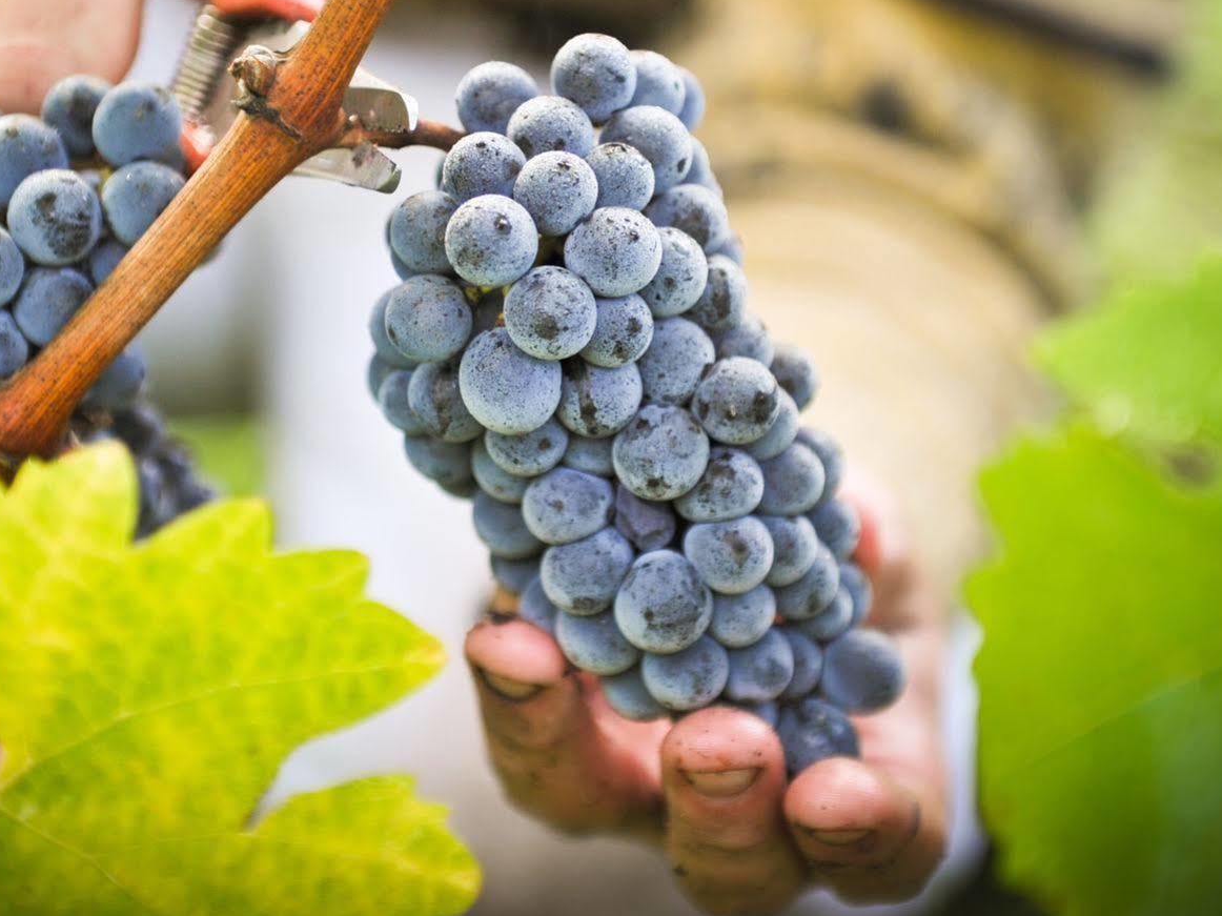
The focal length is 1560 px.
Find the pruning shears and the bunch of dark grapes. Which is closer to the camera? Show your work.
Pruning shears: at (275, 21), depth: about 25.8 cm
Bunch of dark grapes: at (628, 406), depth: about 22.2 cm
Comparison: 22.2 < 25.8
Closer: bunch of dark grapes
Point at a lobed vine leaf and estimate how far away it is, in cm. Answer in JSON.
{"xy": [79, 774], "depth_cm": 19.5}
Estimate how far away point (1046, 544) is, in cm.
17.5
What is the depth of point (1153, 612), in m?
0.173
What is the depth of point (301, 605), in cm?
19.4
